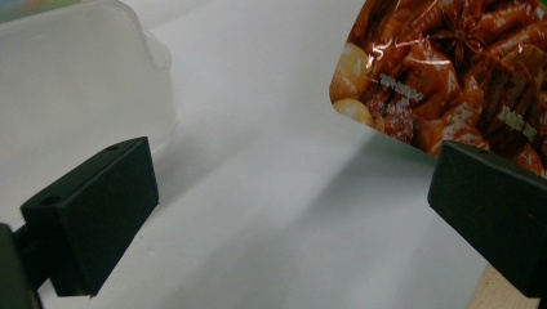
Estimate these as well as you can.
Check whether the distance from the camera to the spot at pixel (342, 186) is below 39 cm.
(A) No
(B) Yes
B
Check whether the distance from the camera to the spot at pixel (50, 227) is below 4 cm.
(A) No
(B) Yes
A
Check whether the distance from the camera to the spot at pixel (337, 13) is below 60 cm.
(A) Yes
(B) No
A
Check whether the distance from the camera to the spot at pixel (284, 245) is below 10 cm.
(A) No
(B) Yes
A
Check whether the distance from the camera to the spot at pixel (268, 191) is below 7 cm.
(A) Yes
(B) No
B
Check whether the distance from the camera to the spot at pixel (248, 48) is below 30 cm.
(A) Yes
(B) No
A
